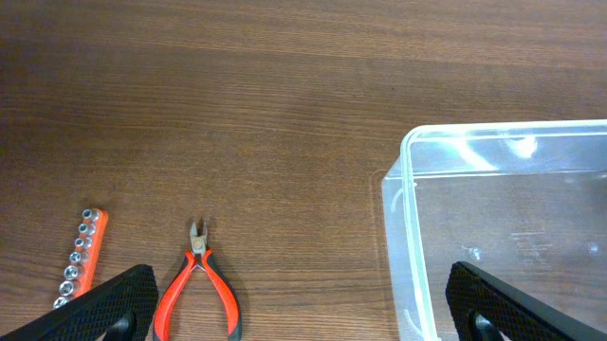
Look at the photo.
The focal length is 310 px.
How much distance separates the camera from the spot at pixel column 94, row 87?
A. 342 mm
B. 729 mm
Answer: A
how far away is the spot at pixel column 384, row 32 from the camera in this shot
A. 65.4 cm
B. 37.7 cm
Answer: B
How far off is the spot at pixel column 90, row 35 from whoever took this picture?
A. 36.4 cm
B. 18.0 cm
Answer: A
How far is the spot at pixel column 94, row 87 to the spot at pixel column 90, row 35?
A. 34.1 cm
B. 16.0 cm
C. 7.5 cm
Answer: C
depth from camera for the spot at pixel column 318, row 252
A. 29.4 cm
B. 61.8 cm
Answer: A
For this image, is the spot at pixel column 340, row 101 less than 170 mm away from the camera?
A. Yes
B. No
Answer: B
